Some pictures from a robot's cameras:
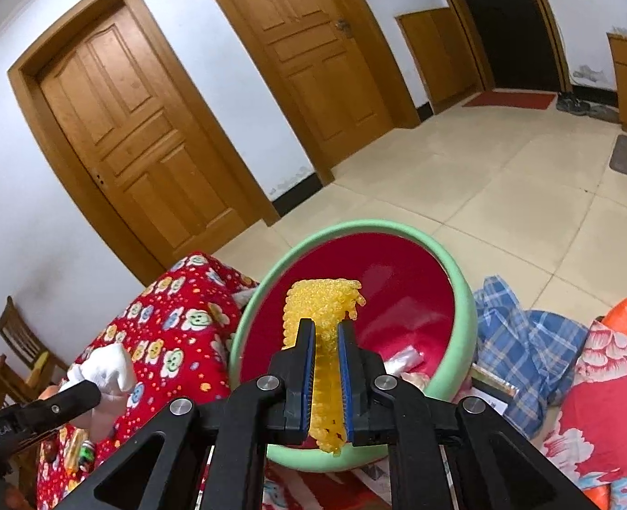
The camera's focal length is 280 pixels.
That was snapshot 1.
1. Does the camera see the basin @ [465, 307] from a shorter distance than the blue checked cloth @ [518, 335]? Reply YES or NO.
YES
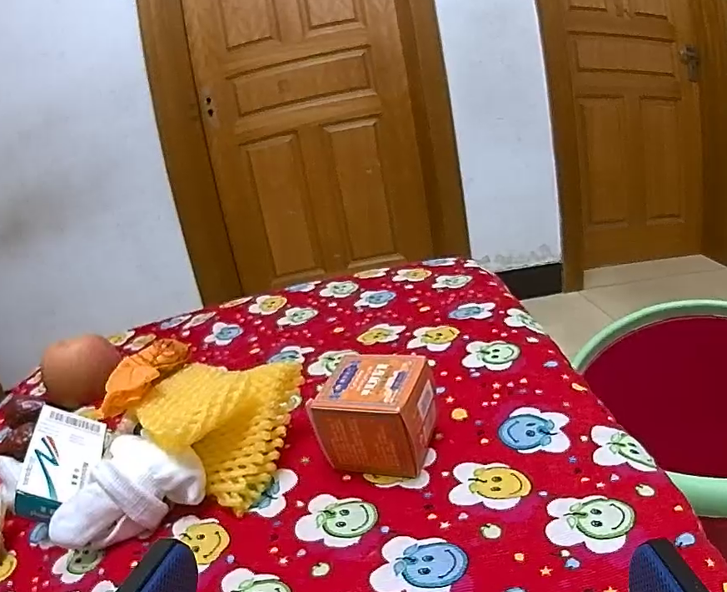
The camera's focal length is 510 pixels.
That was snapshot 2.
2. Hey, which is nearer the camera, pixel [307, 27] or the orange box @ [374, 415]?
The orange box @ [374, 415]
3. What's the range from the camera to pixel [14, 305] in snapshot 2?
Approximately 1.72 m
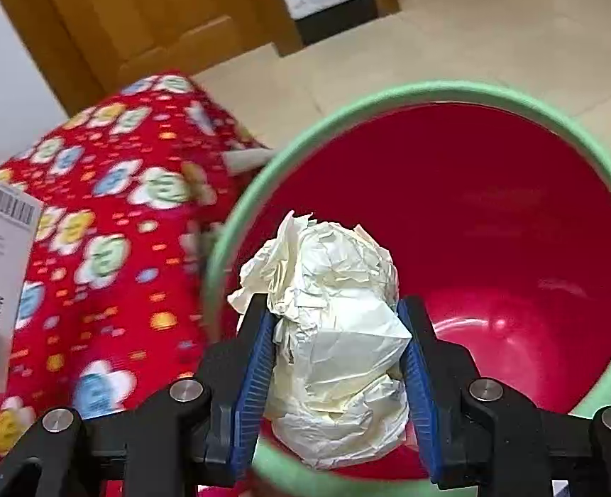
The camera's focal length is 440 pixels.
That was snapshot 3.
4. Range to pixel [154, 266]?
Approximately 0.22 m
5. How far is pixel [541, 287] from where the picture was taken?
Approximately 0.33 m
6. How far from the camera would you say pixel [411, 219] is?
Approximately 0.33 m
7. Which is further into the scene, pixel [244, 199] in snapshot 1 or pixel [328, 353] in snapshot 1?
Pixel [244, 199] in snapshot 1
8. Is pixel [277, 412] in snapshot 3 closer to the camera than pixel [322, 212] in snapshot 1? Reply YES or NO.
YES
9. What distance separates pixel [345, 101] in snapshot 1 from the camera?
Approximately 1.88 m
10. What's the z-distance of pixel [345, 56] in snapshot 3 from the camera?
Approximately 1.48 m
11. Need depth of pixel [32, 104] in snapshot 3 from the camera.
Approximately 1.44 m
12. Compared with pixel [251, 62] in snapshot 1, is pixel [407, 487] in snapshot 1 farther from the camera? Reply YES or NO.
NO
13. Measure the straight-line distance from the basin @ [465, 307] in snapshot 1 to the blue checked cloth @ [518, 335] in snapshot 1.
Approximately 0.49 m
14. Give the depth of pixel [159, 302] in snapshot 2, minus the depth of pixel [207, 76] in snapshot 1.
0.51 m
